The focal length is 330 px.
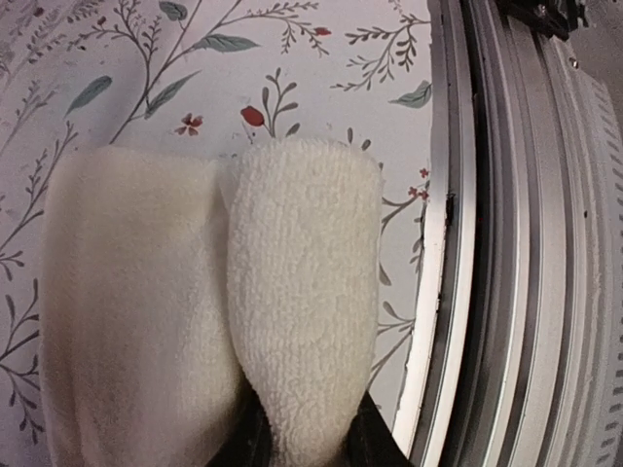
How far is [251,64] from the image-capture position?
13.3 cm

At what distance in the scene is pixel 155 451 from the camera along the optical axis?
7.8 centimetres

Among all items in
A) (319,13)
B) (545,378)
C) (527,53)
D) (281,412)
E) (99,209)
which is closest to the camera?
(281,412)

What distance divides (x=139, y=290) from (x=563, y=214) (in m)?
0.195

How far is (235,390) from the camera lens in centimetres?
8.1

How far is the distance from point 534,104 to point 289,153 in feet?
0.554

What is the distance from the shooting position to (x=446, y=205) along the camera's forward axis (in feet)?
0.439

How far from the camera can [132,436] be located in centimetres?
7.9

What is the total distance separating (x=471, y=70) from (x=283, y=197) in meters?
0.152

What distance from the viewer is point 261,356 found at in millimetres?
72

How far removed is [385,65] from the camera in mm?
143

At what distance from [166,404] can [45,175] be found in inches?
4.16

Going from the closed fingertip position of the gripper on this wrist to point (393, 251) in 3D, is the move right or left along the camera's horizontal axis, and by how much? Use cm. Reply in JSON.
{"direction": "right", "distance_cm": 3.2}

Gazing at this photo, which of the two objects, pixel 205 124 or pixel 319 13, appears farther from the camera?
pixel 319 13

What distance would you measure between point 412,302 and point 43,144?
0.557 feet

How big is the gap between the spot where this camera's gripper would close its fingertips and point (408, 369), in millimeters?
42

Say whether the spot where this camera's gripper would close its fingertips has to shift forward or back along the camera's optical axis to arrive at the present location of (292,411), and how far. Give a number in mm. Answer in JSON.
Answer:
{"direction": "back", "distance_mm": 25}

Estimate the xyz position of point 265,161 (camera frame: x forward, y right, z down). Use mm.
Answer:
(77, -10, -16)

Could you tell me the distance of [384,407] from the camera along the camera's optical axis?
0.109m

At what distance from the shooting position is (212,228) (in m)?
0.093

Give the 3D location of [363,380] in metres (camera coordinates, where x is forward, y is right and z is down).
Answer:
(0.076, 0.014, 0.038)

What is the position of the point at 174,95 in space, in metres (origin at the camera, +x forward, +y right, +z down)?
(0.124, -0.056, -0.056)

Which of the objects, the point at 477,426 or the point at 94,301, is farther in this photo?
the point at 477,426

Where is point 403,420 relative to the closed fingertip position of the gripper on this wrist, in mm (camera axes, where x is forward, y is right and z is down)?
(16, 36, 22)

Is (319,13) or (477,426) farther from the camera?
(319,13)

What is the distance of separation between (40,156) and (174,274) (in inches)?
3.66

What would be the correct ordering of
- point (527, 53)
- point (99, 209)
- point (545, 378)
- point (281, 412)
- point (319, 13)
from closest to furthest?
1. point (281, 412)
2. point (99, 209)
3. point (545, 378)
4. point (319, 13)
5. point (527, 53)
